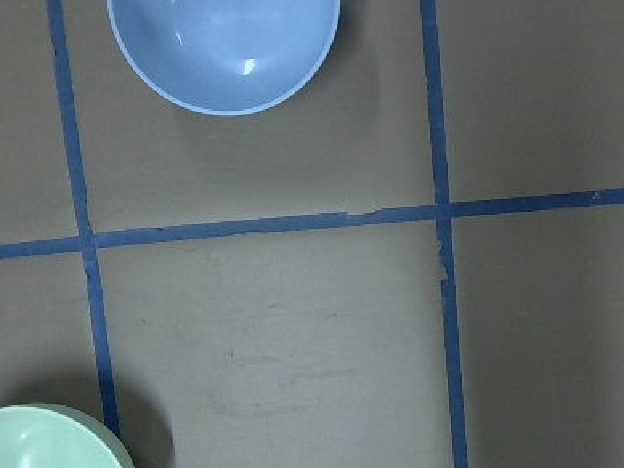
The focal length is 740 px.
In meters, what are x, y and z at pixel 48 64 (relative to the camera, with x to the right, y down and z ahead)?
(-0.172, -0.111, 0.520)

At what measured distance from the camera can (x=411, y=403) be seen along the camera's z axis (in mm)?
506

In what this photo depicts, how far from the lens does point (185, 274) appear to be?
520 millimetres

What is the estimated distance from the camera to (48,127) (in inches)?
20.60

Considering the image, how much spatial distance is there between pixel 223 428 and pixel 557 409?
0.765 feet

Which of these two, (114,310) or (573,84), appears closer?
(573,84)

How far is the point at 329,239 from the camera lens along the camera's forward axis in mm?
505

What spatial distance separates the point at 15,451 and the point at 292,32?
0.341 meters

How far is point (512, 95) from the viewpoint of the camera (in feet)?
1.583

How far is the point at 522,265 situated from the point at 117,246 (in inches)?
10.81

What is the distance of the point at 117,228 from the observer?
0.523 metres

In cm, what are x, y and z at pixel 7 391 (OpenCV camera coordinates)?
(-21.3, 11.2, 54.4)

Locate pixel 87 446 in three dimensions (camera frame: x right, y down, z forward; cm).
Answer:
(-15.5, 14.8, 52.8)

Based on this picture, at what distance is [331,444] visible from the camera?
51.6cm

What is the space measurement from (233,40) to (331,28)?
0.079m

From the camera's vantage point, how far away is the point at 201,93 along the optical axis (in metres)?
0.471

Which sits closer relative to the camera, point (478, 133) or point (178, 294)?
point (478, 133)

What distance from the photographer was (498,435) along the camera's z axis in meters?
0.500

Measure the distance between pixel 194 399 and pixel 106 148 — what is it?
18.1 cm

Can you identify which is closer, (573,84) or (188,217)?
(573,84)

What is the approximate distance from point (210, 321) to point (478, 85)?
0.240 meters
